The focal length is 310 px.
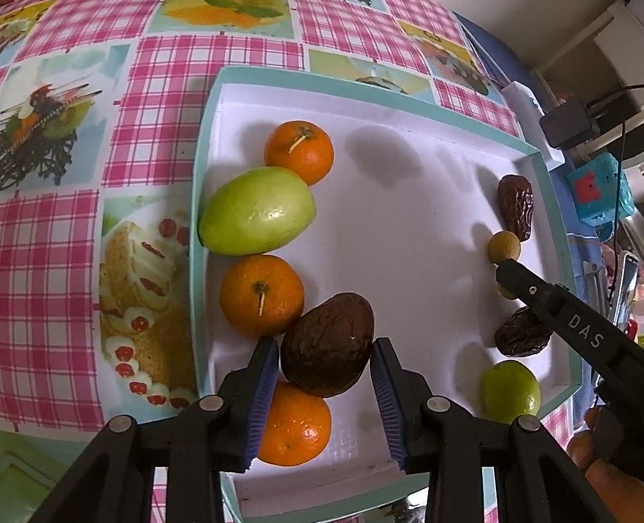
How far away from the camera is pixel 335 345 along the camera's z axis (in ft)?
0.35

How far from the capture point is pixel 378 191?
190mm

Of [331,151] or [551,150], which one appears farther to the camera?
[551,150]

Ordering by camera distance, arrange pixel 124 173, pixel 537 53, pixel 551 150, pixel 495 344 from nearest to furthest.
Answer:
pixel 124 173, pixel 495 344, pixel 551 150, pixel 537 53

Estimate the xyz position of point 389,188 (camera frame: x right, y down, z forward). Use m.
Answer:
(0.043, -0.047, 0.193)

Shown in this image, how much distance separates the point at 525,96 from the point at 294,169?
345 mm

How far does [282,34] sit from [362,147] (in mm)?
117

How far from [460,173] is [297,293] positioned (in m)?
0.17

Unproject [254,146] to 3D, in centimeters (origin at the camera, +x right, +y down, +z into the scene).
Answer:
(-3.9, -6.6, 16.7)

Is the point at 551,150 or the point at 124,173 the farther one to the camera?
the point at 551,150

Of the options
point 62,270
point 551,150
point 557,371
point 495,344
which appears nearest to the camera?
point 62,270

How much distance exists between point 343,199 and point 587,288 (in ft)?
1.08

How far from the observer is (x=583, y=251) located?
29.6cm

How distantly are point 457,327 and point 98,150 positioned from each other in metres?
0.25

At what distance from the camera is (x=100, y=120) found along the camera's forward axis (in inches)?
5.50

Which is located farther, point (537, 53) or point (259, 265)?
point (537, 53)

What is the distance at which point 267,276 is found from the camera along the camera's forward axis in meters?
0.12

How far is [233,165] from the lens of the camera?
6.30 inches

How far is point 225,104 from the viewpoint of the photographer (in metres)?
0.16

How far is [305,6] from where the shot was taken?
0.726 ft

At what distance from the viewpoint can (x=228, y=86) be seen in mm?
154

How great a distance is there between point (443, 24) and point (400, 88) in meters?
0.23

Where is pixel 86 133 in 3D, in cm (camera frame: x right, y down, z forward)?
(-14.1, -7.7, 13.5)
